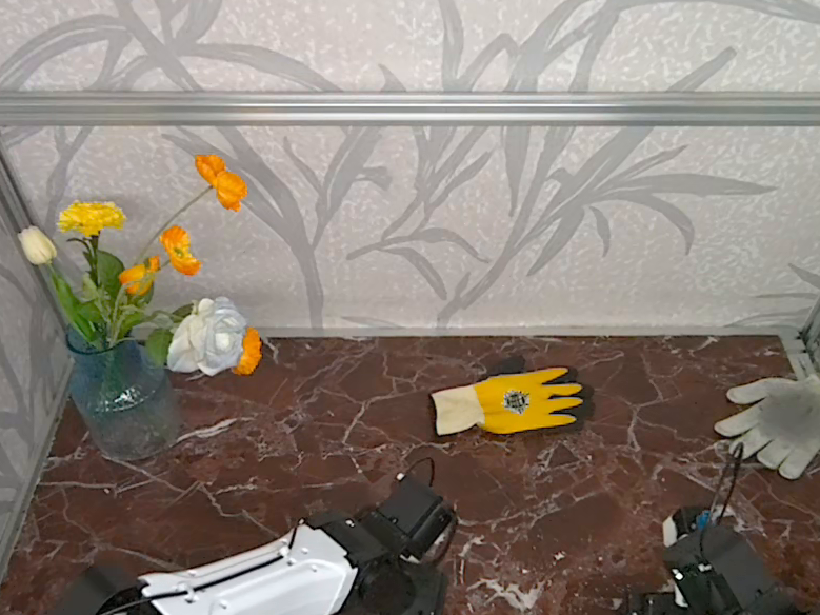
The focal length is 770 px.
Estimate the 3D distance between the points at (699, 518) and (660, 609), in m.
0.09
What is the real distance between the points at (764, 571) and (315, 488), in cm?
60.9
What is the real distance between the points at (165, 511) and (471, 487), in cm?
41.2
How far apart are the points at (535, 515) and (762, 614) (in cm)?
44.7
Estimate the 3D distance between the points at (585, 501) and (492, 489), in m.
0.13
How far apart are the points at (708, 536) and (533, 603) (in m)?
0.36
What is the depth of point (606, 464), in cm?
107.7
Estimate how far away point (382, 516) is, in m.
0.72
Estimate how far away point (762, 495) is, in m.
1.05
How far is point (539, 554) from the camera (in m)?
0.99
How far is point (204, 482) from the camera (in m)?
1.06
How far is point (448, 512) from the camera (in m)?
0.74
